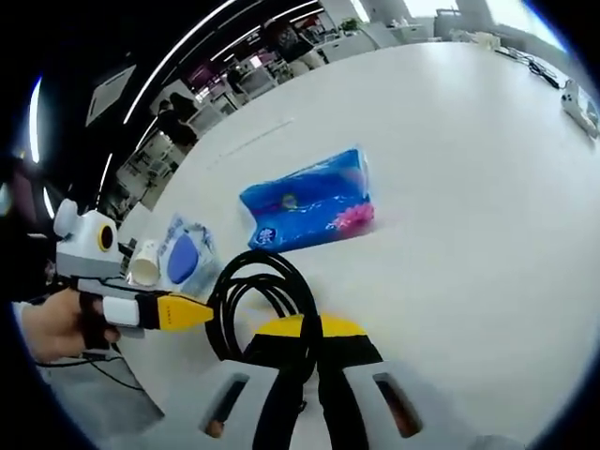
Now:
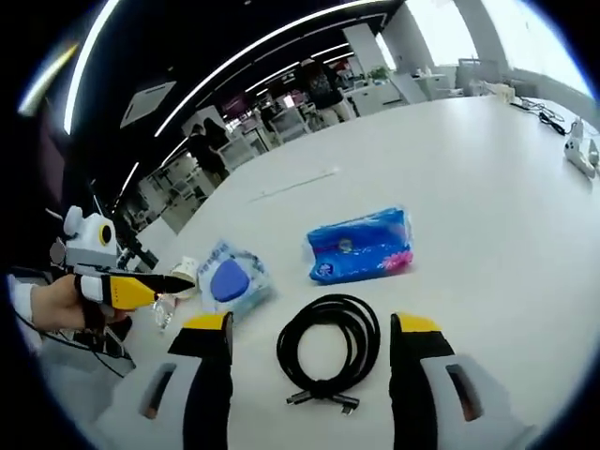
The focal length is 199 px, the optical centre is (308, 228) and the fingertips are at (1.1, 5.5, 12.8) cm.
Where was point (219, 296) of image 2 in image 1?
[174, 278]
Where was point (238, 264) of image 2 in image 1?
[191, 239]
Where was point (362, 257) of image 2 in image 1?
[310, 215]
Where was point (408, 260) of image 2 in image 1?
[368, 216]
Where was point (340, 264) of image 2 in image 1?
[284, 227]
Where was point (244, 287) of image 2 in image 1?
[193, 265]
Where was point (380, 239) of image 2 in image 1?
[332, 190]
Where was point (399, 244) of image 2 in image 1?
[357, 194]
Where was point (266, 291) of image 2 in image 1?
[210, 267]
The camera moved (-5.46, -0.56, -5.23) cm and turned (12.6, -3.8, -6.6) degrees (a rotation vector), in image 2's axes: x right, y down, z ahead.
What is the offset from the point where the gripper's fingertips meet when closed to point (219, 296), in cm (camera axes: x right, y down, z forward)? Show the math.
Same point in image 1: (174, 278)
Lens distortion: too large to triangulate
Depth ~ 29.9 cm
Right of the camera ~ -15.1 cm
Down from the camera ~ 11.5 cm
Offset = (right, down, depth) - fingertips = (-15.1, 11.5, 29.9) - (1.1, 5.5, 12.8) = (-16.2, 6.0, 17.1) cm
Between the fingers? no
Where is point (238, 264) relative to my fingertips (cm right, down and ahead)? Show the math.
Same point in image 1: (191, 239)
Lens distortion: too large to triangulate
Depth ~ 35.1 cm
Right of the camera ~ -13.1 cm
Down from the camera ~ 6.7 cm
Offset = (right, down, depth) - fingertips = (-13.1, 6.7, 35.1) - (1.1, 5.5, 12.8) = (-14.2, 1.2, 22.3) cm
Between the fingers? no
